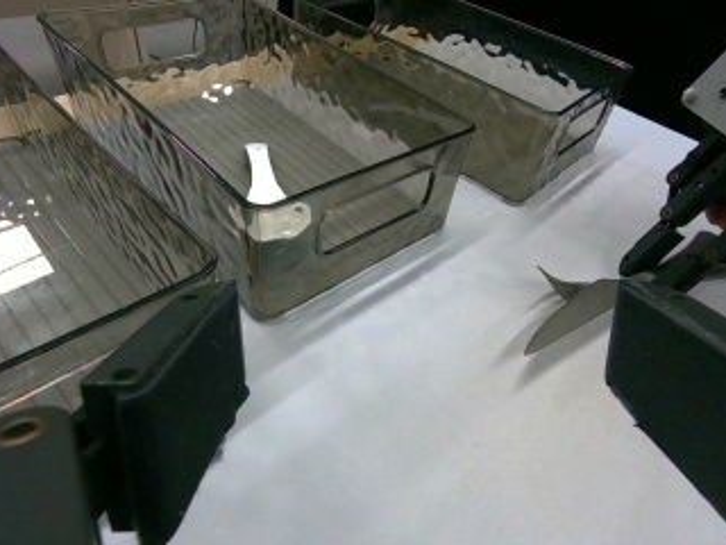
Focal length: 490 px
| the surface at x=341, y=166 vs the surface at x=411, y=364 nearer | The surface at x=411, y=364 |
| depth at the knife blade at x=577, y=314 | 27.2 centimeters |
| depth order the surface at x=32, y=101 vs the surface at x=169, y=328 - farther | The surface at x=32, y=101 |
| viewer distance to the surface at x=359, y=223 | 32.7 centimeters |
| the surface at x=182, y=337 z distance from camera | 7.6 centimeters |
